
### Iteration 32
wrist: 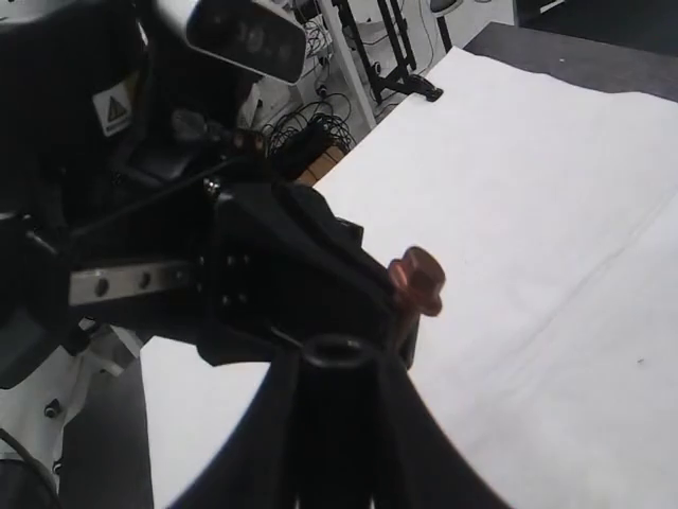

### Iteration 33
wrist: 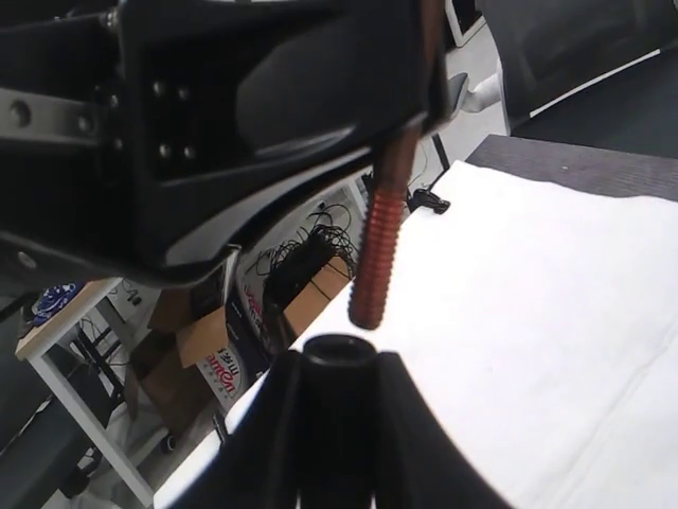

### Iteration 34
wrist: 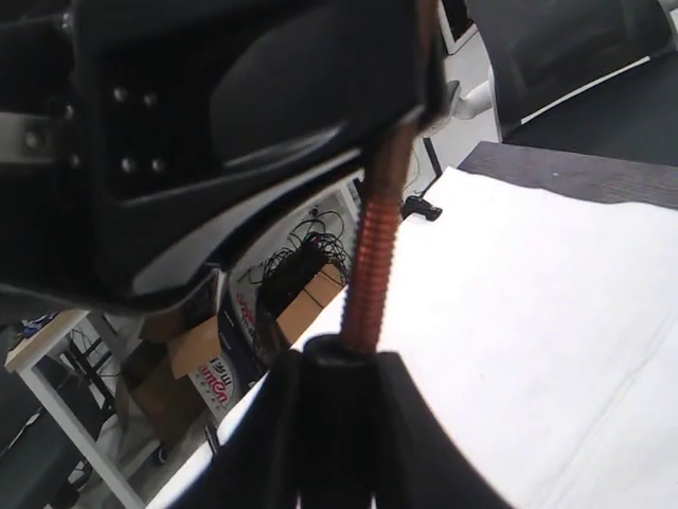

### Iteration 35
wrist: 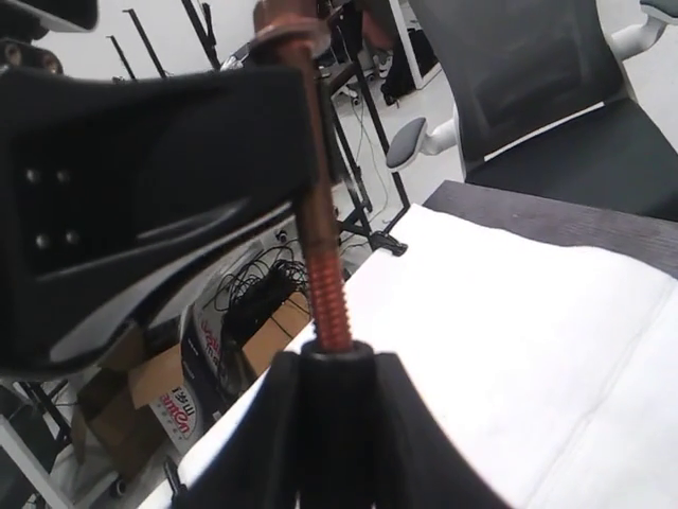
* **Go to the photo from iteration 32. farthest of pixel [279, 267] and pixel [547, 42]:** pixel [547, 42]
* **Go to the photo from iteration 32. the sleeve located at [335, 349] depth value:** 10.6 centimetres
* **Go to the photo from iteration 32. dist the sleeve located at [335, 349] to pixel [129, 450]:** 46.5 centimetres
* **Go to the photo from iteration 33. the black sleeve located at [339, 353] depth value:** 10.4 centimetres
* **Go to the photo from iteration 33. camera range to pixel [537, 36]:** 111.8 centimetres
